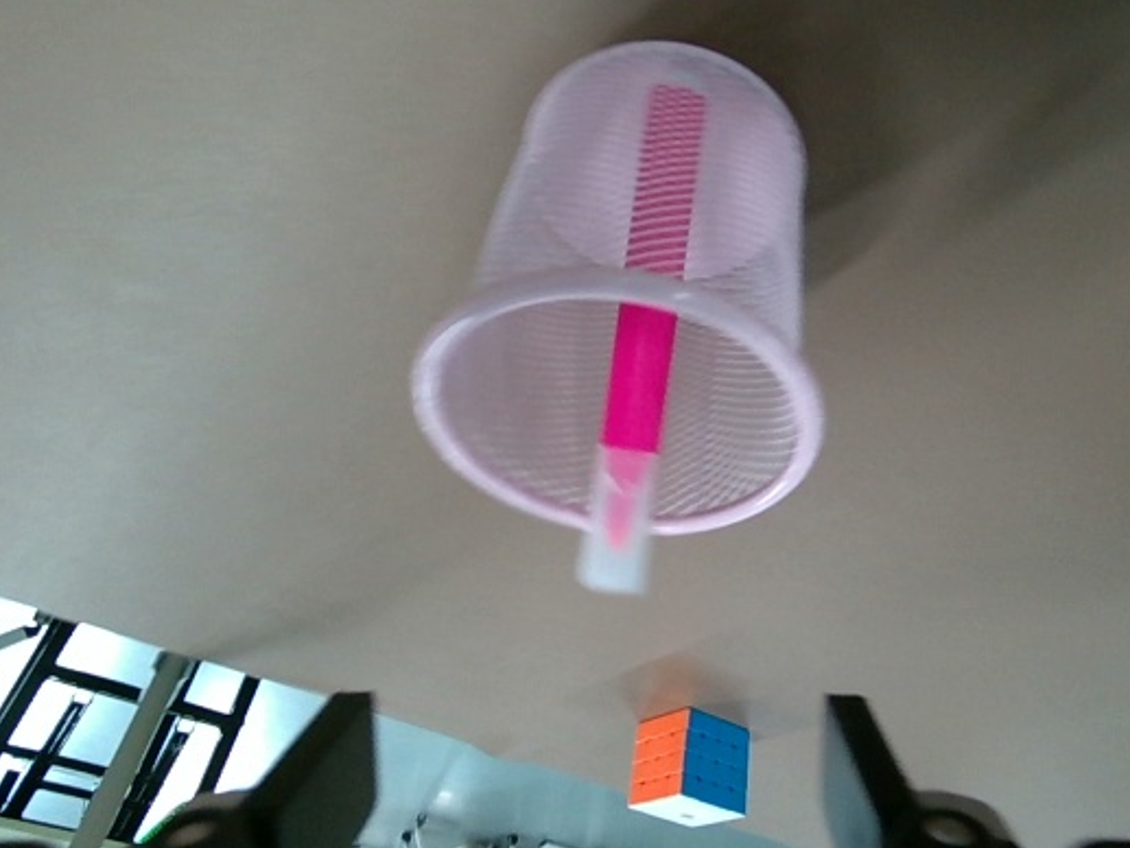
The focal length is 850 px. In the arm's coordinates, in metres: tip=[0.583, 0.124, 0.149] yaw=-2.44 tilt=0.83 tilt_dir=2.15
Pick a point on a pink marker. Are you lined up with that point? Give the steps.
Pink marker: pixel (665, 184)
Going straight down, the gripper lands at: (641, 456)
Gap right in the image ≈ 0.003 m
Gap up in the image ≈ 0.053 m
Image right, in the arm's axes = (cos(yaw), sin(yaw)) = (cos(-2.44), sin(-2.44)) = (-0.764, -0.645)
Image up, in the arm's axes = (-sin(yaw), cos(yaw)) = (0.645, -0.764)
Move = gap right · image right + gap up · image up = 0.003 · (-0.764, -0.645) + 0.053 · (0.645, -0.764) = (0.032, -0.042) m
New position = tip + move = (0.583, 0.124) + (0.032, -0.042) = (0.615, 0.082) m
Distance to move = √(0.032² + (-0.042)²) = 0.053 m
Lined up (within 0.02 m)? 0.053 ≥ 0.02, so no
